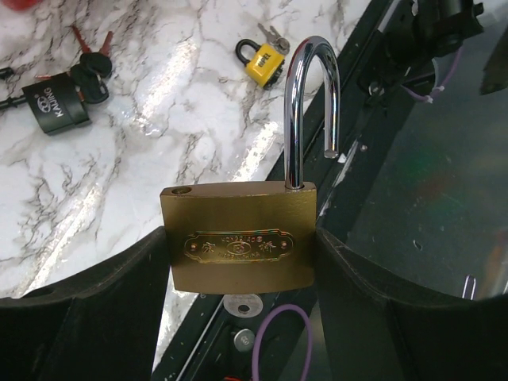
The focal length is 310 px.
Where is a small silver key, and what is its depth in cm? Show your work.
Position in the image: (278, 41)
Endpoints: (258, 23), (288, 51)
Span in pixels = sqrt((288 - 258)^2 + (51 - 23)^2) = 41 px
Real span: about 5.8 cm
Depth = focal length * real span / span in pixels = 310 * 5.8 / 41 = 43.9 cm
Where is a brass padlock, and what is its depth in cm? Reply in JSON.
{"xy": [240, 237], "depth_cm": 13.3}
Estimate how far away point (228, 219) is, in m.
0.131
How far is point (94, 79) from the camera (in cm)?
34.6
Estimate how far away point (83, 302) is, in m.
0.068
